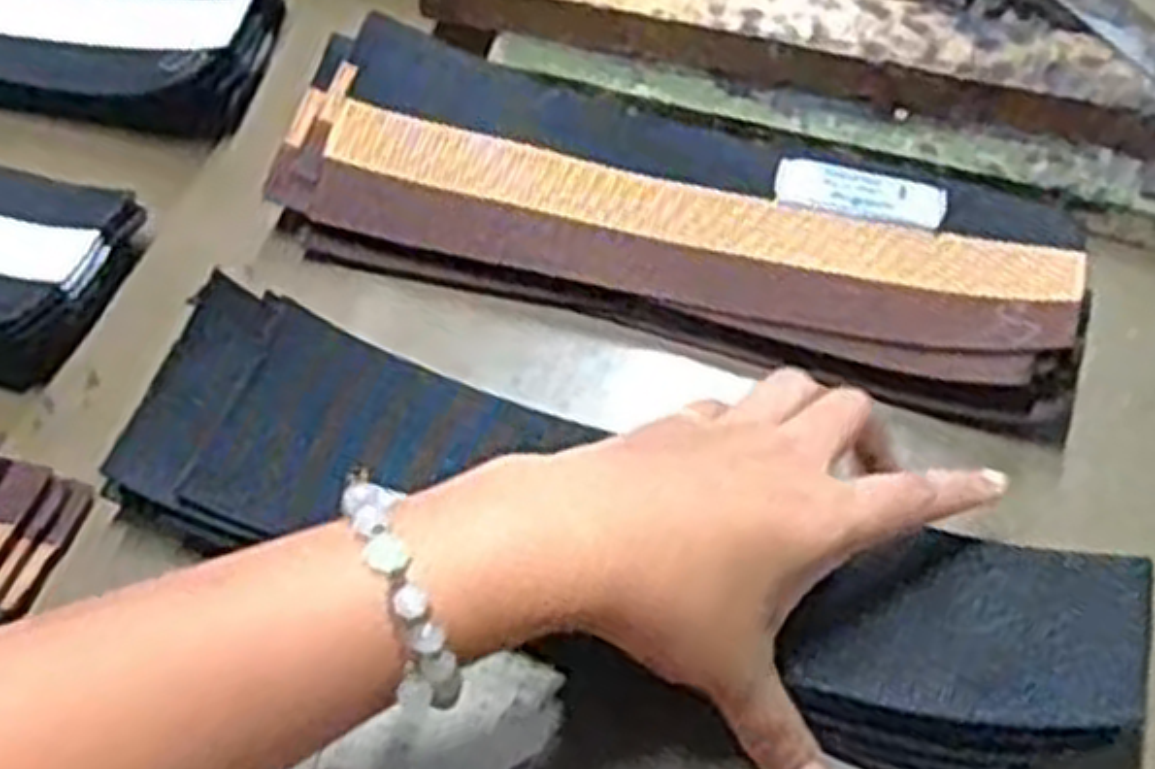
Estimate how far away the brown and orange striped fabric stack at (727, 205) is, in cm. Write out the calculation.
Edges: (292, 115), (1085, 341)
True span ~ 30.6 cm
Span in the image = sqrt((1085 - 292)**2 + (341 - 115)**2) = 825 px
Focal length ~ 1450 px
Depth = focal length * true span / span in the image = 1450 * 30.6 / 825 = 53.8 cm
